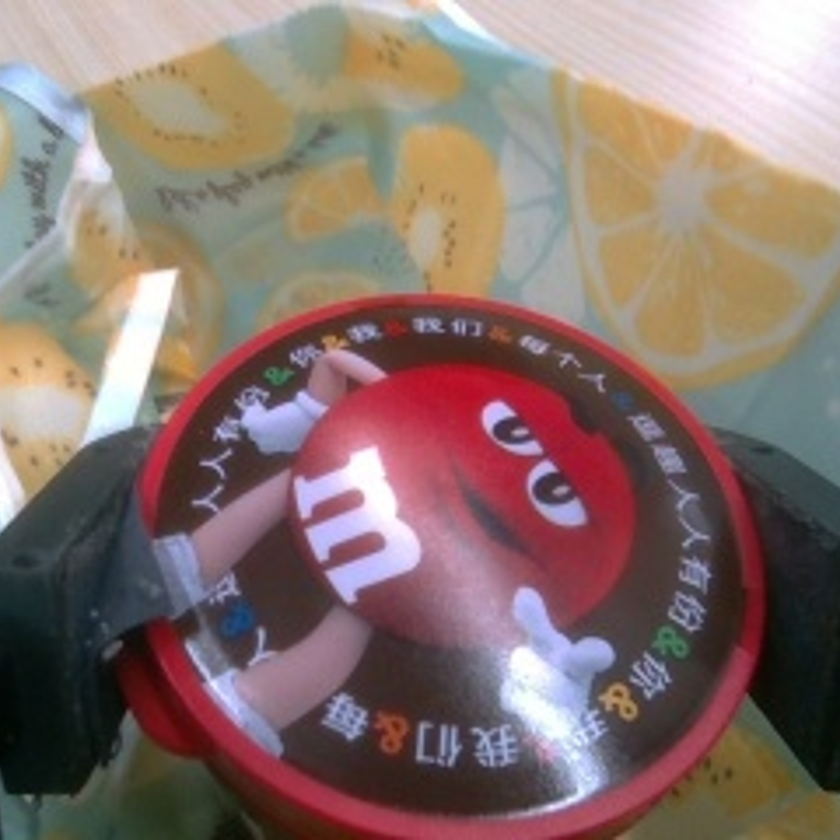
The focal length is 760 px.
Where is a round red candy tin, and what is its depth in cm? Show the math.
Location: (442, 509)
Endpoints: (164, 562), (762, 571)
Size in pixels = √((762 − 164)² + (571 − 562)²) = 598 px
Actual size ≈ 6.1 cm
Distance from the camera = focal length × actual size ÷ size in pixels = 760 × 6.1 ÷ 598 = 7.8 cm
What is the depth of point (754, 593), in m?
0.077
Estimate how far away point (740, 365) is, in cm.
9.5
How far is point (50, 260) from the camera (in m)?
0.138
